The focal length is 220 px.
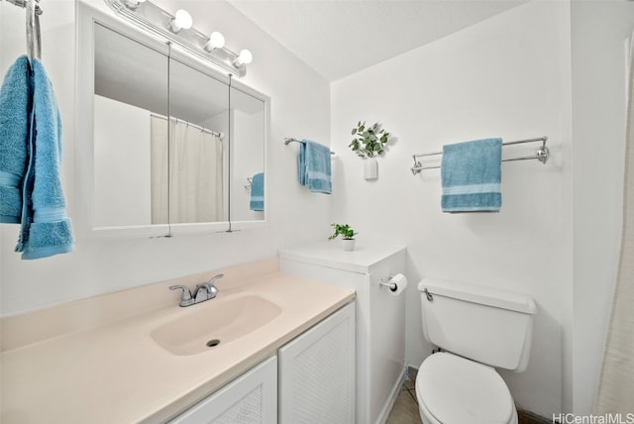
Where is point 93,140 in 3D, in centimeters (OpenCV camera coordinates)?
(-74, -24, 74)

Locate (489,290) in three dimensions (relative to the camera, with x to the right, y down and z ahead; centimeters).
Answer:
(100, 46, 130)

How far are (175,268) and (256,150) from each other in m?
0.73

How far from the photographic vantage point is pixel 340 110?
195cm

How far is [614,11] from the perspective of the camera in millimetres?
737

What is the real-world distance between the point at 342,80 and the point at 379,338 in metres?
1.97

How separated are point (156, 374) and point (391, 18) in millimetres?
1970

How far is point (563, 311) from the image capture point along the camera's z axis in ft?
3.82

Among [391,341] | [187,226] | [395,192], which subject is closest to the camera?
[187,226]

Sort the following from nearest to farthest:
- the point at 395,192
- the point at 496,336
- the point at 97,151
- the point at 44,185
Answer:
the point at 44,185 < the point at 97,151 < the point at 496,336 < the point at 395,192

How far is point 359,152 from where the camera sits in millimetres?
1805

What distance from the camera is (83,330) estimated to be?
77cm

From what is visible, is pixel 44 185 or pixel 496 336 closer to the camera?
pixel 44 185

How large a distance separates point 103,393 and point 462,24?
231 centimetres

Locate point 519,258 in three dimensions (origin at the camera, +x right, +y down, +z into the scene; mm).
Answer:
(1150, 262, 1267)

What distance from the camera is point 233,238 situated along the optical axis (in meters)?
1.23

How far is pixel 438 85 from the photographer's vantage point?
1.52 meters

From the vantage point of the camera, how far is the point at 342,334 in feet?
3.42

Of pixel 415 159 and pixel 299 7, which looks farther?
pixel 415 159

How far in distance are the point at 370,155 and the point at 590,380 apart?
1.51m

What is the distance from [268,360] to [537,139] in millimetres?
1643

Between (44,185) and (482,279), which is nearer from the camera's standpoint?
(44,185)

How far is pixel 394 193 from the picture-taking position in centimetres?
167
